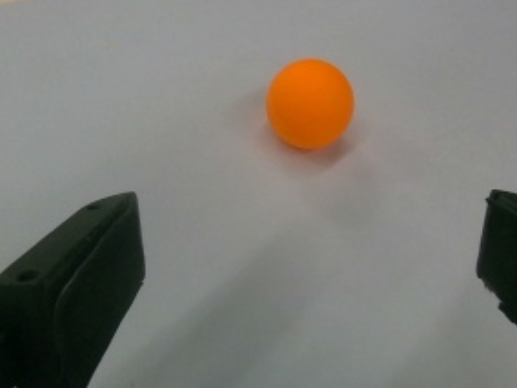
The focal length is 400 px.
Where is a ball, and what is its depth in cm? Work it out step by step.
Location: (310, 104)
Opposite edges: (310, 59), (310, 150)
Span in the image = 150 - 59 = 91 px
Physical span ≈ 3.9 cm
Distance from the camera = focal length × physical span / span in the image = 400 × 3.9 / 91 = 17.1 cm
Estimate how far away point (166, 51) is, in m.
0.223
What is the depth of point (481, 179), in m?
0.193
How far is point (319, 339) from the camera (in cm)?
13.8
